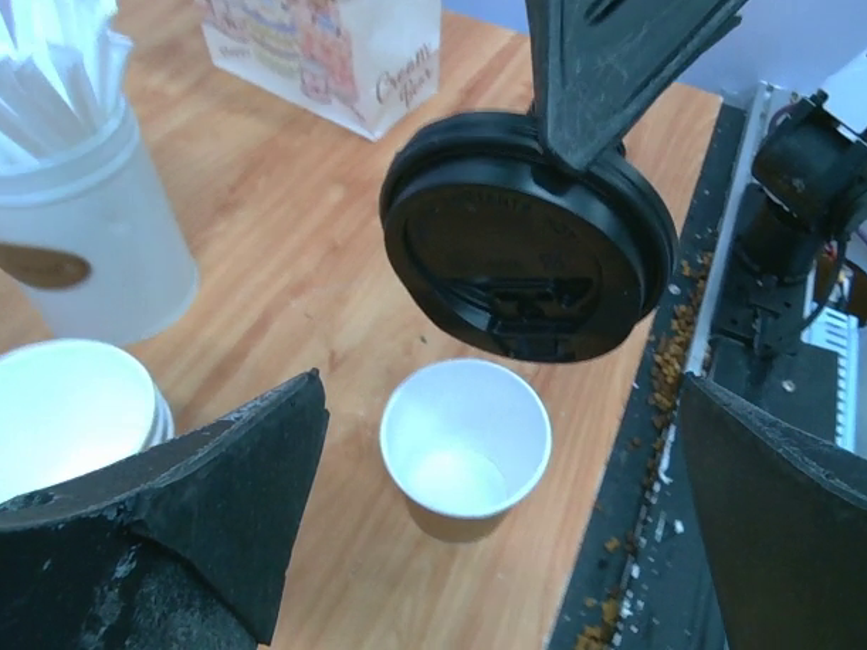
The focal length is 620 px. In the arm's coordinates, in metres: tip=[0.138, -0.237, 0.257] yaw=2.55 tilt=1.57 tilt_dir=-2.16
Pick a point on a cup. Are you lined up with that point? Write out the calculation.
Cup: pixel (464, 423)
Where the gripper would land if it went straight down: (461, 624)
Gap right in the picture ≈ -0.005 m
Gap up in the picture ≈ 0.105 m
Picture right, in the arm's axes = (cos(yaw), sin(yaw)) = (cos(2.55), sin(2.55)) = (-0.830, 0.558)
Picture up, in the arm's axes = (-sin(yaw), cos(yaw)) = (-0.558, -0.830)
Move = gap right × picture right + gap up × picture up = -0.005 × (-0.830, 0.558) + 0.105 × (-0.558, -0.830) = (-0.054, -0.090) m
New position = tip + move = (0.138, -0.237) + (-0.054, -0.090) = (0.084, -0.327) m
Distance to move = √((-0.054)² + (-0.090)²) = 0.105 m
Lined up (within 0.02 m)? 0.105 ≥ 0.02, so no
